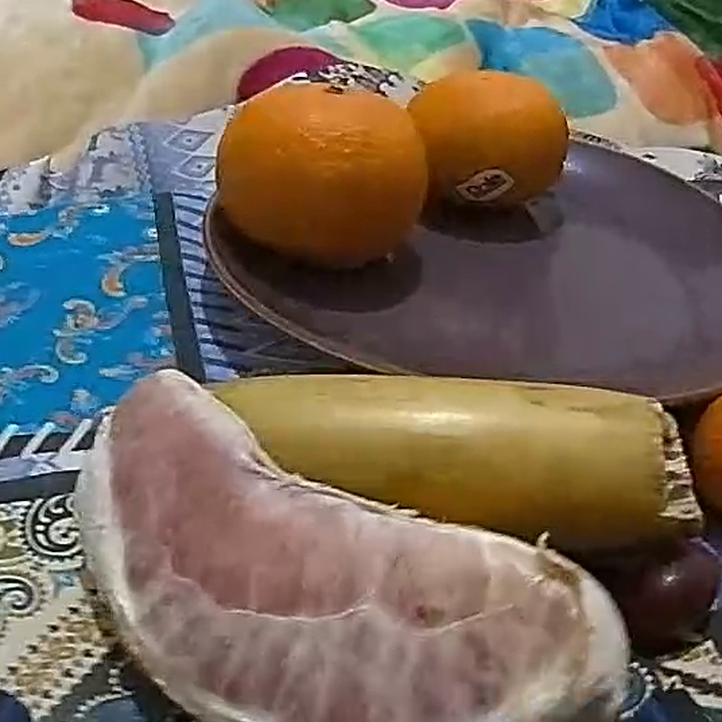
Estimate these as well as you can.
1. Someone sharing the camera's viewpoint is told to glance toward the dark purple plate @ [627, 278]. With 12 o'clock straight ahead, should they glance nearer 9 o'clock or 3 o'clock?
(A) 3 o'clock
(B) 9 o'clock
A
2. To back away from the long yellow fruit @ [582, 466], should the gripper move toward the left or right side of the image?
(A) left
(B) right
A
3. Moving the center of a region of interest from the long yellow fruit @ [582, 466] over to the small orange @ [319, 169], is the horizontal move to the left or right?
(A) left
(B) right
A
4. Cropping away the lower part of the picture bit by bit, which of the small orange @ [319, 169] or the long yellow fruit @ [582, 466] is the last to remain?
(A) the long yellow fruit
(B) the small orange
B
